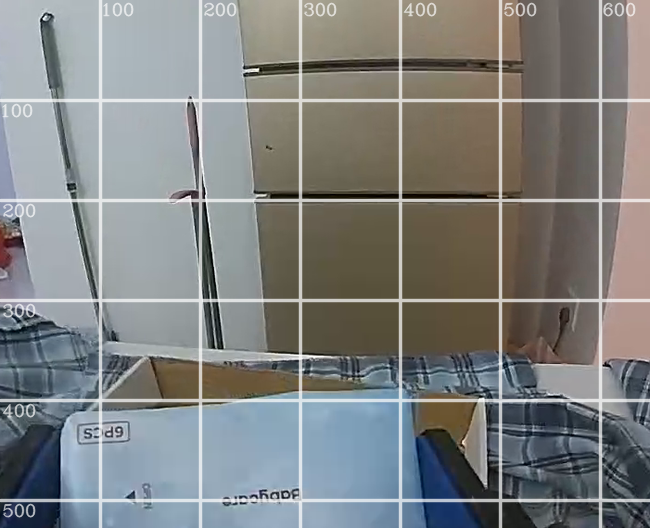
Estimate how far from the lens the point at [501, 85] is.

Maybe 0.995 m.

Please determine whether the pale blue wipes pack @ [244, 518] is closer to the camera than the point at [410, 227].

Yes

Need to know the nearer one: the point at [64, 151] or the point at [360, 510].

The point at [360, 510] is the nearer one.

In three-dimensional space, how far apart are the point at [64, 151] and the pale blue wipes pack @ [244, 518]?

About 1.783 m.

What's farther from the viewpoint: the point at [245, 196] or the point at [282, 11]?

Probably the point at [245, 196].

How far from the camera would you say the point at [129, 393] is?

Roughly 0.377 m from the viewpoint.

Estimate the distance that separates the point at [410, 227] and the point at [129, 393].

0.802 m or so.

